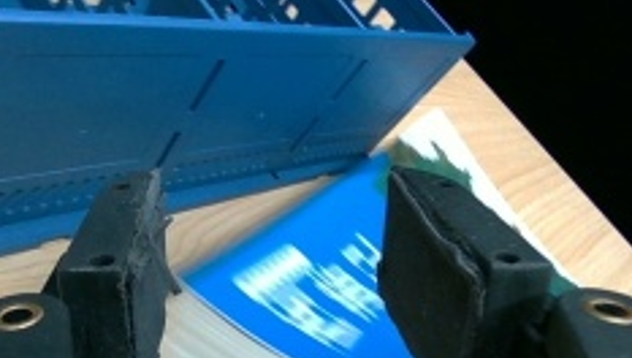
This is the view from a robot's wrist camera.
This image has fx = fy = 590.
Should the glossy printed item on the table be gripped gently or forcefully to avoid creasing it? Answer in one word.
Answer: Gently
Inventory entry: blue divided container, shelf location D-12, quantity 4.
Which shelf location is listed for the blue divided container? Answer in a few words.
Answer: Shelf location D-12
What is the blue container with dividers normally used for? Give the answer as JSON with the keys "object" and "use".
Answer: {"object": "blue container with dividers", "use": "holding and organizing items"}
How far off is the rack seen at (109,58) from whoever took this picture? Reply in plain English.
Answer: Maybe 16.3 cm.
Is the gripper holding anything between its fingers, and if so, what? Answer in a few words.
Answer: Nothing, it isn't gripping anything
